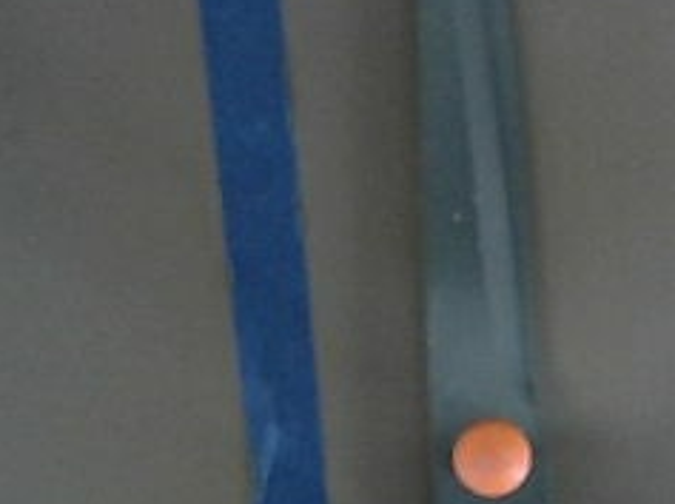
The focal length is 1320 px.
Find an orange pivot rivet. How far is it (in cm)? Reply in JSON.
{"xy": [491, 462], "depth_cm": 17.0}
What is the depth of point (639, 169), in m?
0.169
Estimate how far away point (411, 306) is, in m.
0.171
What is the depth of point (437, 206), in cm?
16.5
